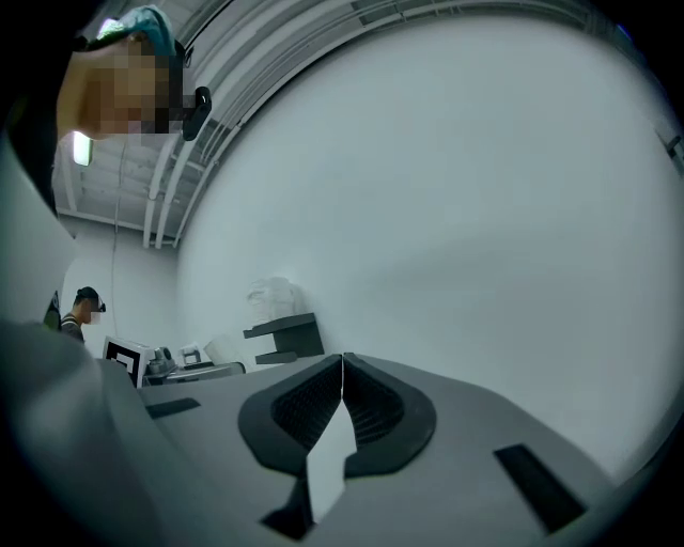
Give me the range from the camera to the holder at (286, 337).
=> Close to 39.6 centimeters.
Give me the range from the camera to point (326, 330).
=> Close to 34.2 centimeters.
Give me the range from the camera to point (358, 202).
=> Close to 33.5 centimeters.
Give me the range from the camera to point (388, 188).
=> Close to 30.2 centimeters.
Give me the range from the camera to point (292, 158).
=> Close to 48.9 centimeters.
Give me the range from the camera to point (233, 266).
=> Close to 60.7 centimeters.
